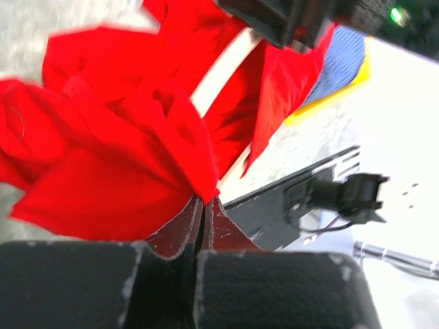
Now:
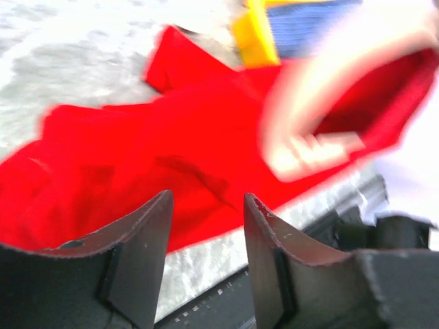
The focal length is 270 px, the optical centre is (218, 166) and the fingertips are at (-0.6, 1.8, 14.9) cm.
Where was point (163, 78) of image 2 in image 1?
[163, 7]
